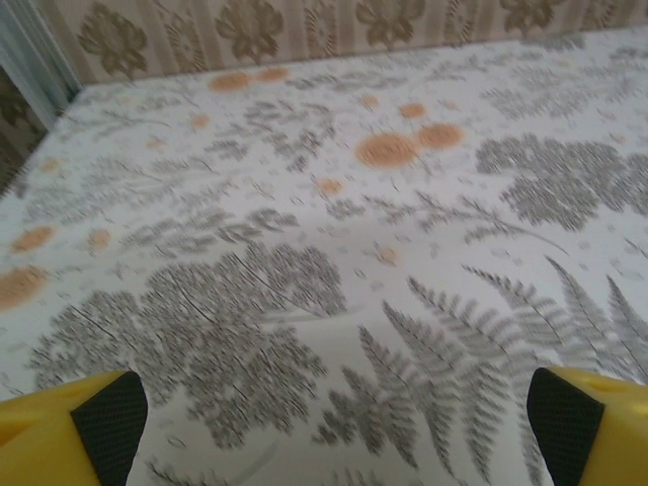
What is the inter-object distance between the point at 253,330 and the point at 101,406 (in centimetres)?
11.3

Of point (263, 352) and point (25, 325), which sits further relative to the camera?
point (25, 325)

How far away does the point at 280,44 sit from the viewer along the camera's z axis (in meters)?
0.402

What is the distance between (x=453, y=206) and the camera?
23.4cm

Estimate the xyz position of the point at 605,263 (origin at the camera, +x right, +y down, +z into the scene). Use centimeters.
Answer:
(14.1, 1.0, 19.7)

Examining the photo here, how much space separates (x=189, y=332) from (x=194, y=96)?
245 millimetres

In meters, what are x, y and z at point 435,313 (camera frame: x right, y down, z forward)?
(0.052, 0.033, 0.188)

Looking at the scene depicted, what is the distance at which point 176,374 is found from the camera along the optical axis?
0.179m

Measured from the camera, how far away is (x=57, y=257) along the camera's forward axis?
23.6 centimetres

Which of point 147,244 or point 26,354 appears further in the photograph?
point 147,244

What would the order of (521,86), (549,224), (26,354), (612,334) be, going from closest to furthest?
(612,334)
(26,354)
(549,224)
(521,86)

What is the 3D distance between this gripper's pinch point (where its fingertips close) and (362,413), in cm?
7.6

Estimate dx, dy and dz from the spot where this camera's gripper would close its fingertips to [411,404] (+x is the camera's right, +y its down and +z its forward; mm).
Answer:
(33, 32, 67)

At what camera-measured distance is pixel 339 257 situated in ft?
0.708

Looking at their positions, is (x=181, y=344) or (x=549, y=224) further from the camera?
(x=549, y=224)

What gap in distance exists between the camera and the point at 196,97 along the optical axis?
0.353 metres

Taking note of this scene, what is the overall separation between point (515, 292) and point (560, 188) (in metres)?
0.086

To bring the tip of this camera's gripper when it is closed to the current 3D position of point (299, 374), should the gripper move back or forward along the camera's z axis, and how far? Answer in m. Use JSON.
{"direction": "forward", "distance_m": 0.080}

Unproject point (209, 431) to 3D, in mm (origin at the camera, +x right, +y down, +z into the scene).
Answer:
(-49, 77, 161)

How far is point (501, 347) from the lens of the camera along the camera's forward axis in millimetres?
173

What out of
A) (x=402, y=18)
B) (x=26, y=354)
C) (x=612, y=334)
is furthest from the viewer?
(x=402, y=18)

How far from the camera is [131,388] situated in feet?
0.291

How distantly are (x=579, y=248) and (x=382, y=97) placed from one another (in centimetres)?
19.1

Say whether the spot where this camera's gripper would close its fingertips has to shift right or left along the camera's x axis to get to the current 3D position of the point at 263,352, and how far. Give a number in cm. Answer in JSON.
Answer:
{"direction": "left", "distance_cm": 3.1}

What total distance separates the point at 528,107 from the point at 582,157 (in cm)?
6.5

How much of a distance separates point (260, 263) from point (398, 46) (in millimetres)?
310

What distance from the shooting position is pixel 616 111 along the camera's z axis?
0.924 ft
